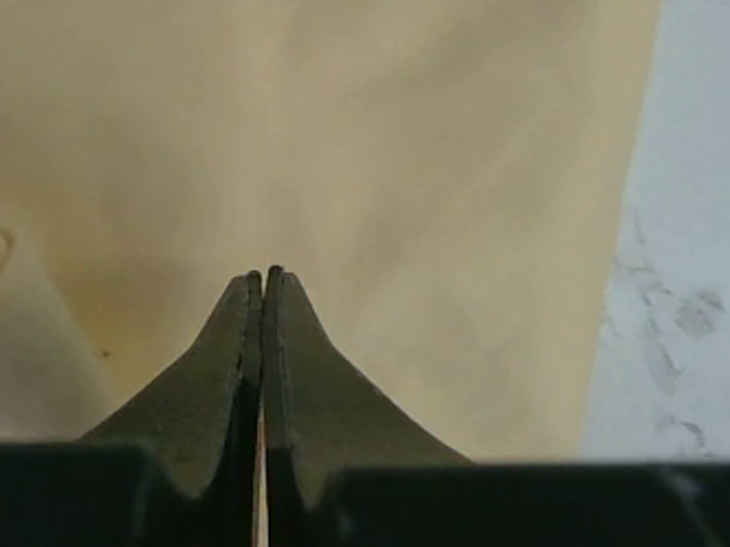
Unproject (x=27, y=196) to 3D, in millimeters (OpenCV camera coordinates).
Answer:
(-70, -16, 173)

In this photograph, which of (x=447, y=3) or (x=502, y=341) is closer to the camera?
(x=447, y=3)

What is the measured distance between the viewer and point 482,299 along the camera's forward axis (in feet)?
0.633

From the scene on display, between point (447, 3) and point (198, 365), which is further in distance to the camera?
point (447, 3)

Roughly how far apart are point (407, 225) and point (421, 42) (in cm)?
3.8

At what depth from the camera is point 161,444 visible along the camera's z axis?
0.262ft

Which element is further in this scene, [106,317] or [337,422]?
[106,317]

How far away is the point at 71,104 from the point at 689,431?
7.13 inches

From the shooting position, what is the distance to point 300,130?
181 millimetres

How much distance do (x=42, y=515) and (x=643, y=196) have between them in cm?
20.9

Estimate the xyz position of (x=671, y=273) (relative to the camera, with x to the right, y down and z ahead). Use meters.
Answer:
(0.078, -0.001, 0.231)

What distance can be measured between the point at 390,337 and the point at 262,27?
7.2 centimetres

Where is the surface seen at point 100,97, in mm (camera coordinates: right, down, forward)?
(-54, -36, 170)

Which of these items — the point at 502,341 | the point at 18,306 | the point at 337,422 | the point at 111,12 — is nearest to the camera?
the point at 337,422

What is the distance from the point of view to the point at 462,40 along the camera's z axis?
178mm

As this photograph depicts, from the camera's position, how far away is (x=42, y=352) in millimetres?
148

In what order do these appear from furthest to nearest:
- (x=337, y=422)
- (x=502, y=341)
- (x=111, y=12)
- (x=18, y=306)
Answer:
(x=502, y=341) → (x=111, y=12) → (x=18, y=306) → (x=337, y=422)

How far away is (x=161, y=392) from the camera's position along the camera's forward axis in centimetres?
9.3

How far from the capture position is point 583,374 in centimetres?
21.3

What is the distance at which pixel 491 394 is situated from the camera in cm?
20.4

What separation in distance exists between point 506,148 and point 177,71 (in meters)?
0.071

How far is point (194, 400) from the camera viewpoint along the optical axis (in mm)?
91
